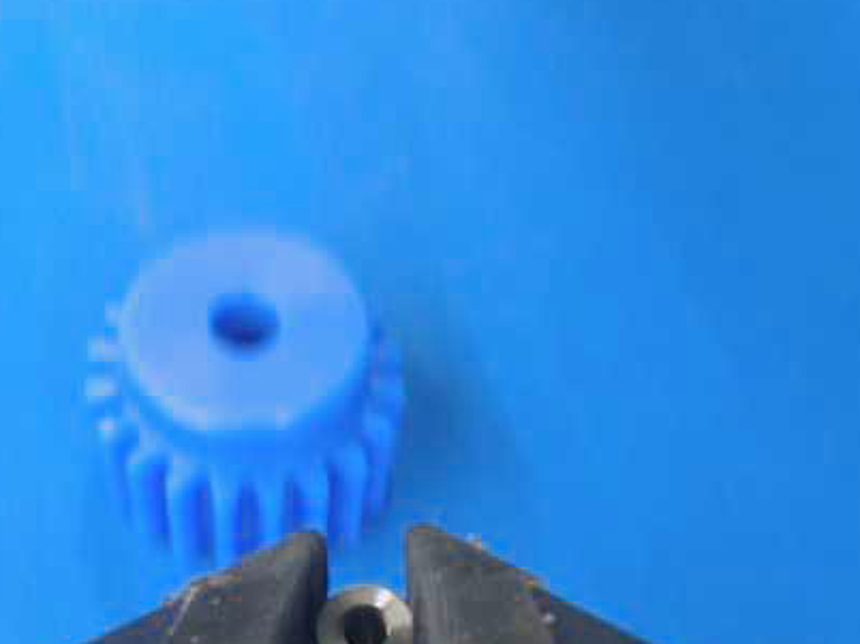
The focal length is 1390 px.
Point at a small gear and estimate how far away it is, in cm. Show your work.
Position in the image: (242, 392)
Edges: (96, 419), (398, 368)
Apparent span = sqrt((398 - 96)**2 + (419 - 368)**2) = 306 px
Physical span ~ 6.1 cm
Distance from the camera = focal length * physical span / apparent span = 1390 * 6.1 / 306 = 27.7 cm
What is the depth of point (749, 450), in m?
0.31
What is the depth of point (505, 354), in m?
0.32
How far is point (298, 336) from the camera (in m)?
0.27
